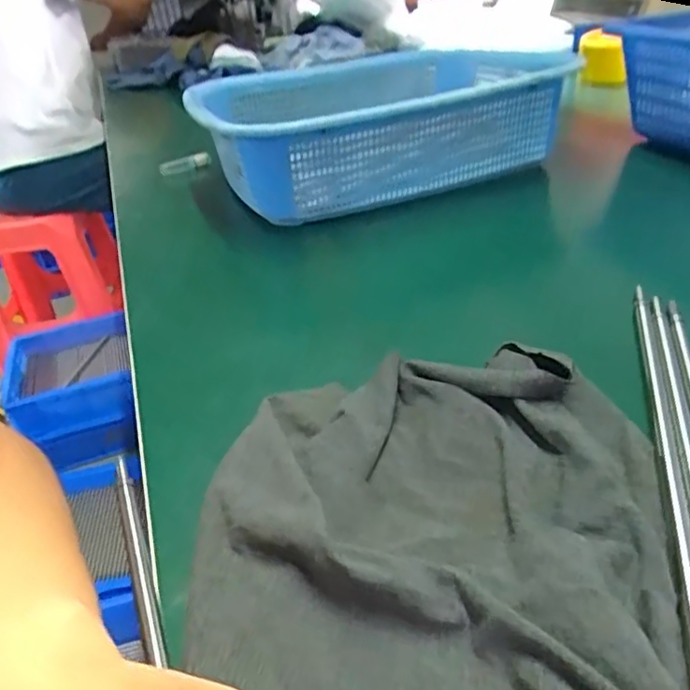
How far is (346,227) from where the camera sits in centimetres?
53.8

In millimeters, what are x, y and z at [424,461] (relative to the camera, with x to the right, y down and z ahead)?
(35, 51, 267)

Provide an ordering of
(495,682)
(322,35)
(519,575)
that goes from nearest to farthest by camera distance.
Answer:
1. (495,682)
2. (519,575)
3. (322,35)

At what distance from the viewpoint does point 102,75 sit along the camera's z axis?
3.829ft

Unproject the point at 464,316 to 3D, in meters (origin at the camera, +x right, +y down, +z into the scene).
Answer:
(0.147, -0.035, 0.751)

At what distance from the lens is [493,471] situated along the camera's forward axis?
0.848ft

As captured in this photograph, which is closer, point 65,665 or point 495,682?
point 65,665

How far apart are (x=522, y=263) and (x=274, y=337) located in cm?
27.8

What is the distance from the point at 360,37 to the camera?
87.3 cm

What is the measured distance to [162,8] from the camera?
135.1cm

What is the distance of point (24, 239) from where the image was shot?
50.32 inches

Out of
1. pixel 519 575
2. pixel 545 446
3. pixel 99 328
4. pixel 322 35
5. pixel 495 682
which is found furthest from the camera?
pixel 99 328

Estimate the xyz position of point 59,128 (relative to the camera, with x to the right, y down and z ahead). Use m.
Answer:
(-0.516, -0.391, 1.103)

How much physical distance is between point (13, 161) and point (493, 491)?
1.13 meters

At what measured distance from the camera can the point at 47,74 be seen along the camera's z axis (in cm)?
108.9

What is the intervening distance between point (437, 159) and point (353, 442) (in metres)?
0.30

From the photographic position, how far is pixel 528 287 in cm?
68.8

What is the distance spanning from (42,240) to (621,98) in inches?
43.55

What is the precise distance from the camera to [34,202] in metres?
1.20

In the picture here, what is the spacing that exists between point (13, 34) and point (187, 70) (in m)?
0.35

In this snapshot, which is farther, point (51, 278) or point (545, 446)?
point (51, 278)

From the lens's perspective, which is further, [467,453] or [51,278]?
[51,278]

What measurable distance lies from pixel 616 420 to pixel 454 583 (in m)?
0.12
